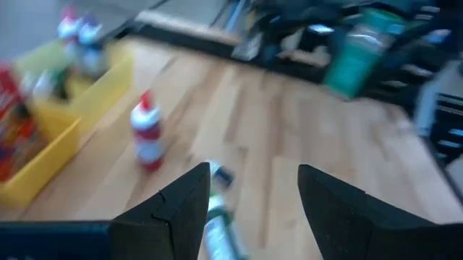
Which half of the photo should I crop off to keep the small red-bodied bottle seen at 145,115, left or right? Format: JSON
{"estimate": "right"}
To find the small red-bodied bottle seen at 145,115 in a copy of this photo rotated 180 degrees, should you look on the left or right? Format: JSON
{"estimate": "right"}
